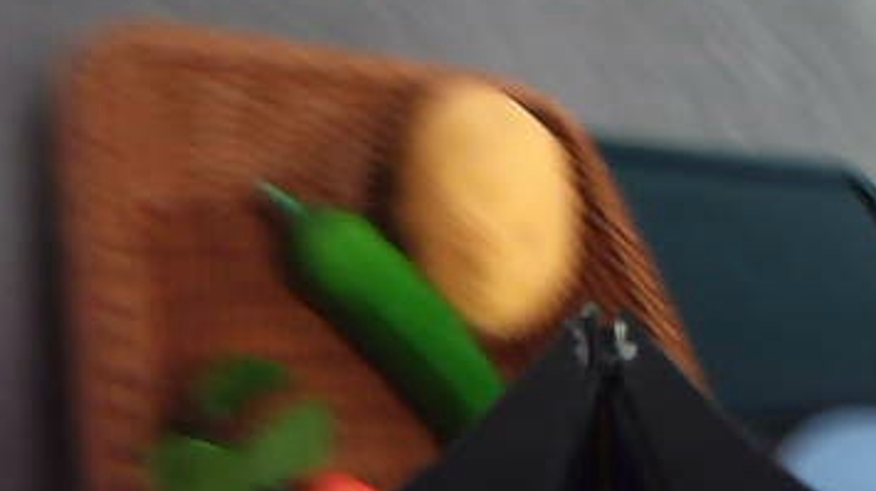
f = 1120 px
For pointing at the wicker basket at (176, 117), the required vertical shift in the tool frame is down.
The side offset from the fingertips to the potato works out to 4 cm left.
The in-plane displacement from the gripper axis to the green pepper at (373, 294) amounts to 7 cm left and 11 cm down.
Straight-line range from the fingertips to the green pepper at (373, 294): 24 cm.
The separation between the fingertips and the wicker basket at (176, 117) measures 28 cm.
